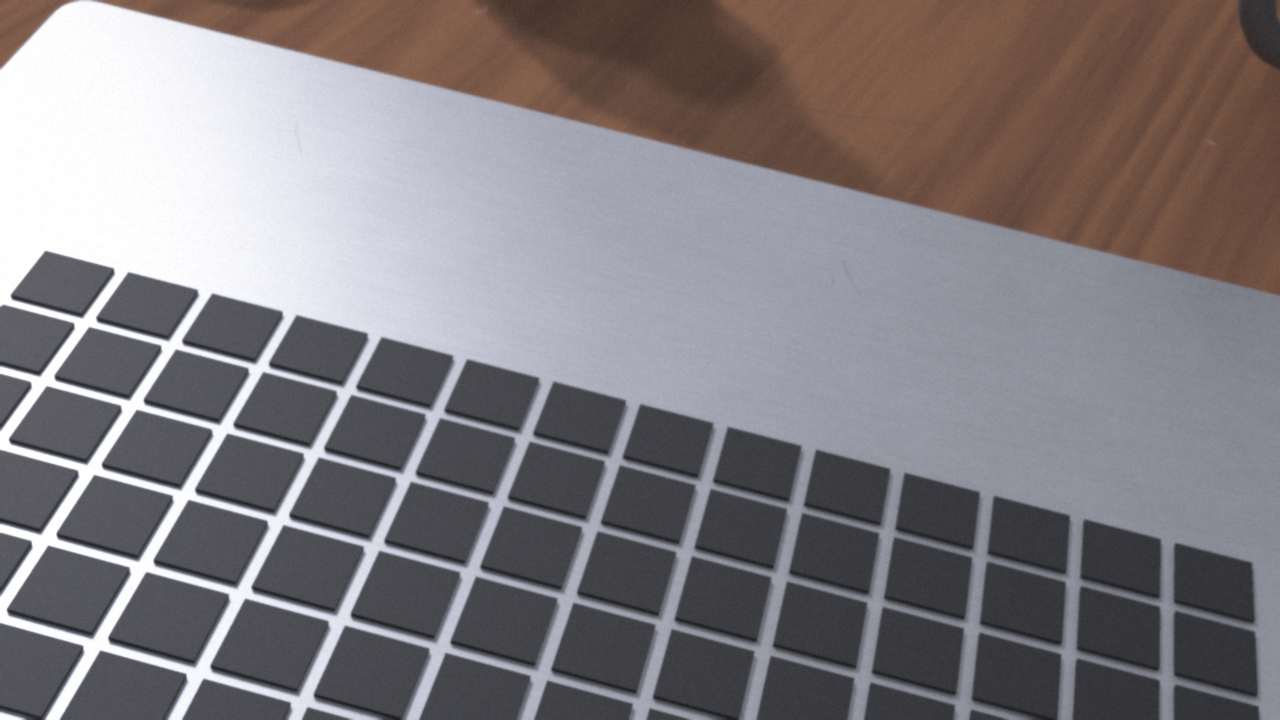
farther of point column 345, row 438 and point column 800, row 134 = point column 800, row 134
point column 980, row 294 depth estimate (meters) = 0.43
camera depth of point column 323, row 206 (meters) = 0.42
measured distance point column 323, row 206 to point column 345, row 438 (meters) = 0.08
